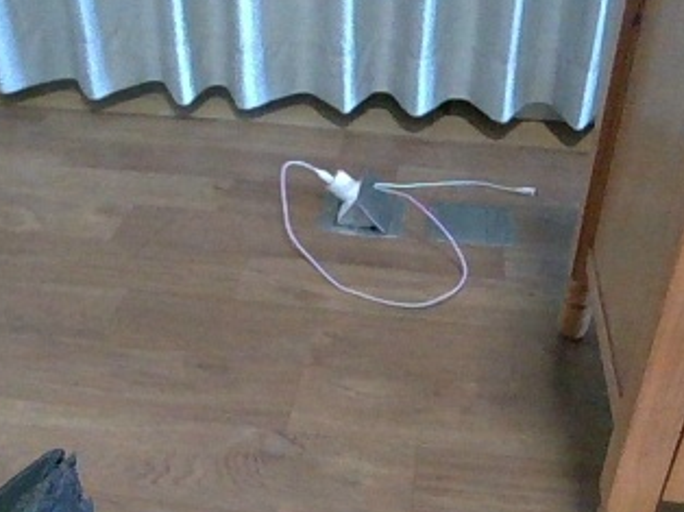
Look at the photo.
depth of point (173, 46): 1510mm
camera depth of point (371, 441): 877mm
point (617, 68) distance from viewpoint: 846mm
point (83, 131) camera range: 1493mm
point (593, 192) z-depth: 927mm
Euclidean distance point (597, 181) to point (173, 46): 860mm
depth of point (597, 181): 917mm
